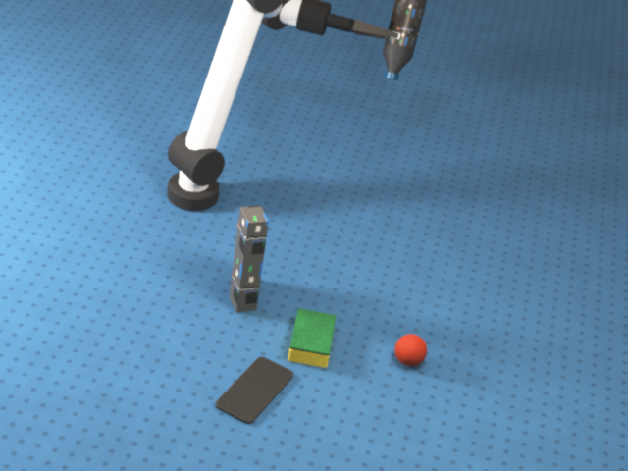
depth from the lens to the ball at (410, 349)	2.1 m
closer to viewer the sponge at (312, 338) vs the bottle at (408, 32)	the sponge
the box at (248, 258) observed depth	2.1 m
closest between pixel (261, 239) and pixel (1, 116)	pixel (261, 239)
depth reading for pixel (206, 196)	2.4 m
